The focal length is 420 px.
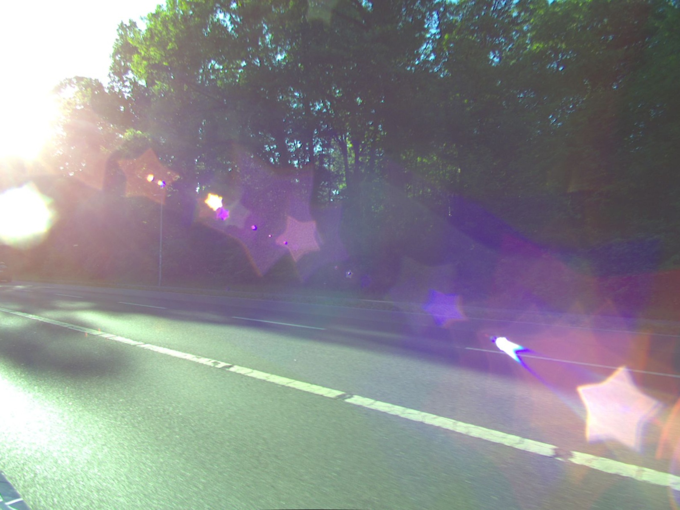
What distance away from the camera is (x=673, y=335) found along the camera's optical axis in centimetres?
758

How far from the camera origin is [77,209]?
3101 centimetres

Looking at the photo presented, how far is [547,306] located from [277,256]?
13144mm

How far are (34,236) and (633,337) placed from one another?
180 ft

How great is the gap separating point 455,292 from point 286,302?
6.76 metres

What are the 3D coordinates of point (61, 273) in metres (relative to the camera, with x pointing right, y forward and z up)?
(-26.83, 39.33, -1.69)

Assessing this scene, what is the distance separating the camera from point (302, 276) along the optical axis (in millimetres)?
19501

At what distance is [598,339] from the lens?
7.21 meters

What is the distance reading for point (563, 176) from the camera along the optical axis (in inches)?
730

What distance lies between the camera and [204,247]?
95.6ft

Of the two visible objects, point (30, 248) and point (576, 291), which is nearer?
point (576, 291)

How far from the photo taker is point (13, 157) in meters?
50.9

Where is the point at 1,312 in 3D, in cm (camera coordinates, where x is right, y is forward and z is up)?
(-1027, 1228, -168)

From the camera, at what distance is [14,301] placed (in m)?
15.7

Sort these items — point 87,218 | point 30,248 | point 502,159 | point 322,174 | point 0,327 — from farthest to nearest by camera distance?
point 30,248 > point 87,218 > point 502,159 > point 322,174 > point 0,327

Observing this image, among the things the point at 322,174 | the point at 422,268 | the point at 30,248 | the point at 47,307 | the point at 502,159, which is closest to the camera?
the point at 47,307

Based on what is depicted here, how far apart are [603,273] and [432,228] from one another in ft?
22.5

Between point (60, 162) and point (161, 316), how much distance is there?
36.4 m

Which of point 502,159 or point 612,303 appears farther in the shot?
point 502,159

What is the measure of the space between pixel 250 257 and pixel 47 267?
28313 millimetres

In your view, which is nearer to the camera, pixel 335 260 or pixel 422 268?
pixel 422 268

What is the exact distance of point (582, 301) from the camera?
13005 millimetres

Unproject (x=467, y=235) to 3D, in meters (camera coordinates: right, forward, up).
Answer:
(5.15, 17.49, 0.75)
